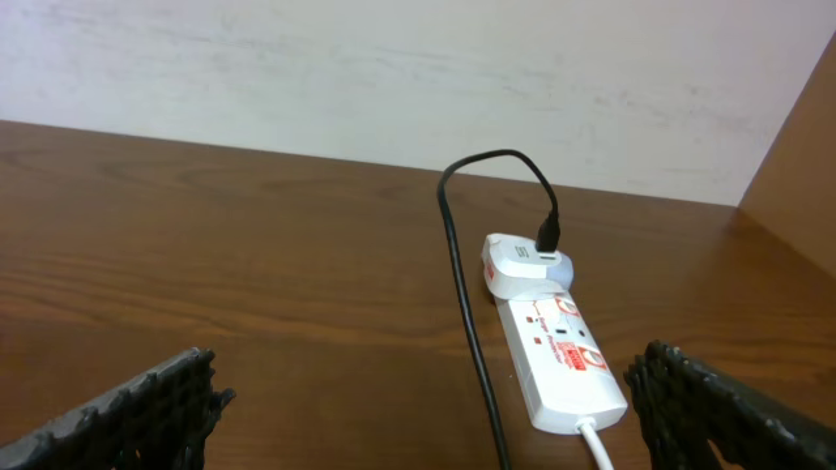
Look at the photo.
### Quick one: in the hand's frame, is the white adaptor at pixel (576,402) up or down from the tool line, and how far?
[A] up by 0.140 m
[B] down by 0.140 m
[B]

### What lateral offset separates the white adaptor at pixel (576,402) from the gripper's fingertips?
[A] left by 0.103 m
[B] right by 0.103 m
[B]

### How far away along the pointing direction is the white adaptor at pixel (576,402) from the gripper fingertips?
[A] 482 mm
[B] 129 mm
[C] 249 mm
[B]

